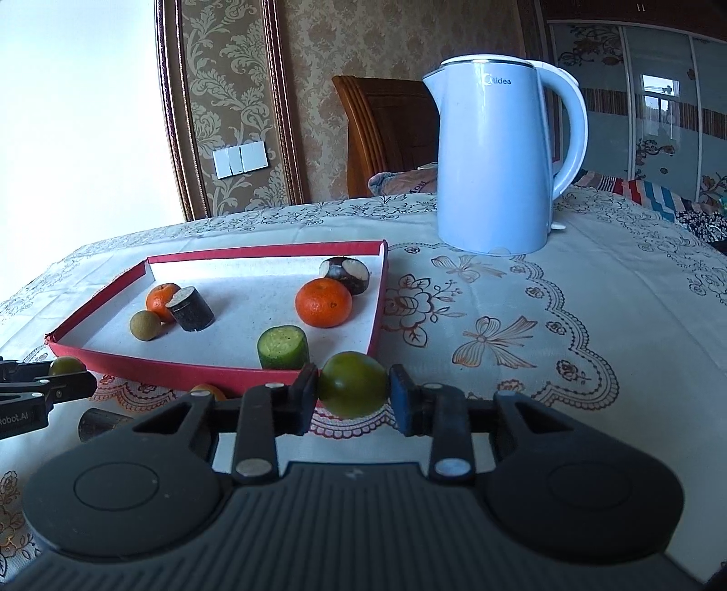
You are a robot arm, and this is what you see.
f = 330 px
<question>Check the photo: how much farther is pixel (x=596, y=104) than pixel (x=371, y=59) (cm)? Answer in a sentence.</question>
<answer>My estimate is 112.4 cm.</answer>
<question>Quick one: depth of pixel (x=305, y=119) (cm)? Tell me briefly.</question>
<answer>About 112.3 cm from the camera.</answer>
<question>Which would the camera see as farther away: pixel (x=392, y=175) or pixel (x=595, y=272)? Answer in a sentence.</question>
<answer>I think pixel (x=392, y=175).</answer>
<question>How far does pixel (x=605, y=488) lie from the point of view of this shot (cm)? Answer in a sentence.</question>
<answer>I'd estimate 4.1 cm.</answer>
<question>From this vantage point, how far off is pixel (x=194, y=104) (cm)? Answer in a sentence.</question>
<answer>The camera is 82.3 cm from pixel (x=194, y=104).</answer>
